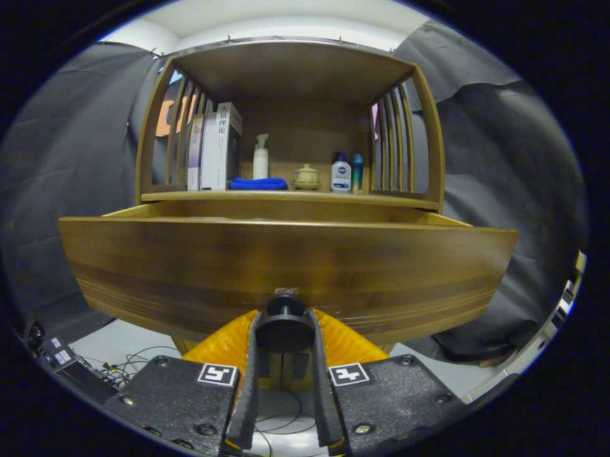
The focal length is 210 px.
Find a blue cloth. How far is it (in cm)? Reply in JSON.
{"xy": [272, 183], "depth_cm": 49.2}
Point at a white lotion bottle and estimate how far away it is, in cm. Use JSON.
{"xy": [261, 153], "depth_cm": 56.7}
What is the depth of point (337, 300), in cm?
14.3
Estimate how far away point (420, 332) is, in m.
0.154
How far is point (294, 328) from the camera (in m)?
0.105
